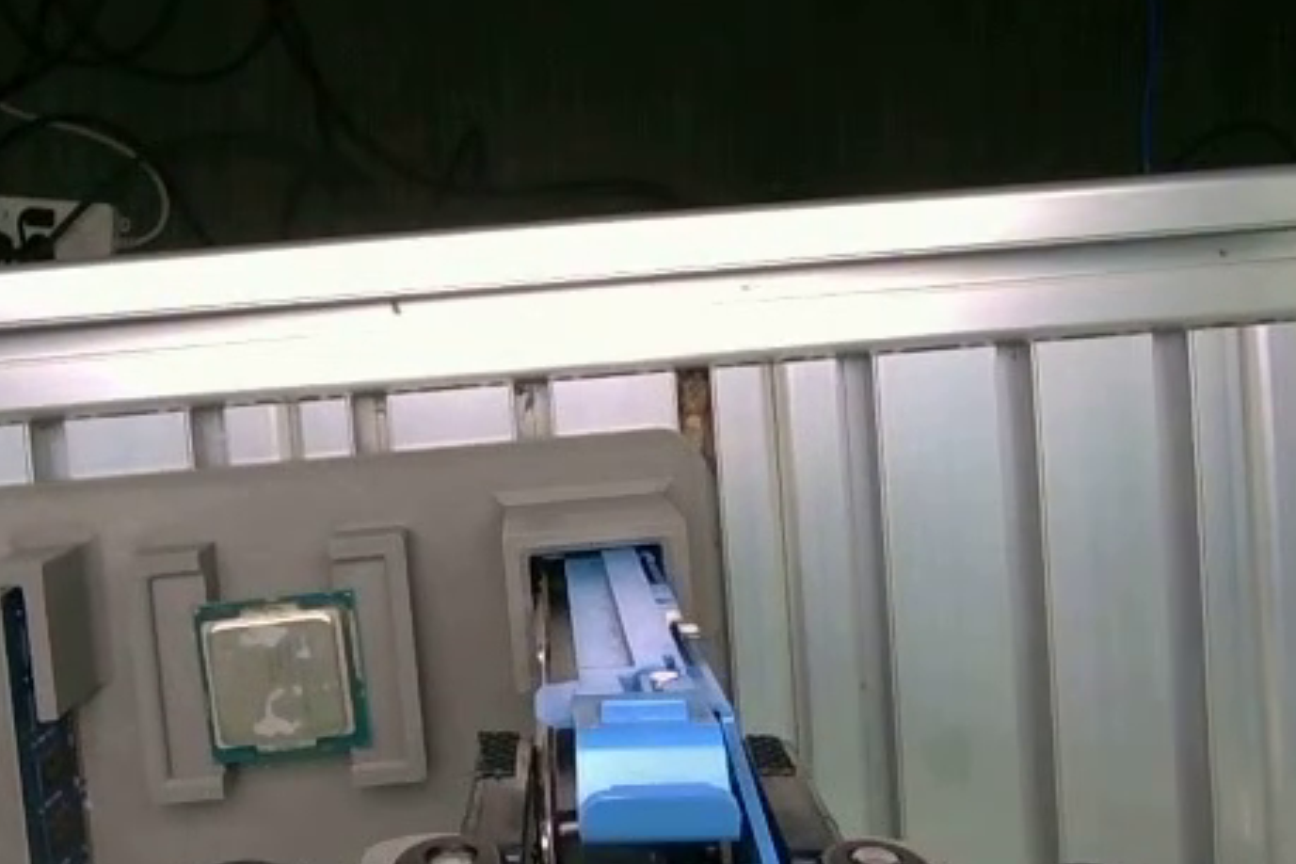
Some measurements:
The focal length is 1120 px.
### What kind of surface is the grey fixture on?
It is on a silvery metal surface with long parallel grooves.

### From the camera, how far is the ribbed metal table @ (x=1074, y=512)? Measure in centimeters.
The depth is 27.9cm.

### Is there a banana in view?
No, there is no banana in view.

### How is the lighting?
Bright glare on the metal, dark background.

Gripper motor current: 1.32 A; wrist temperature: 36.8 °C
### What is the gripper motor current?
The gripper motor current is 1.32 A.

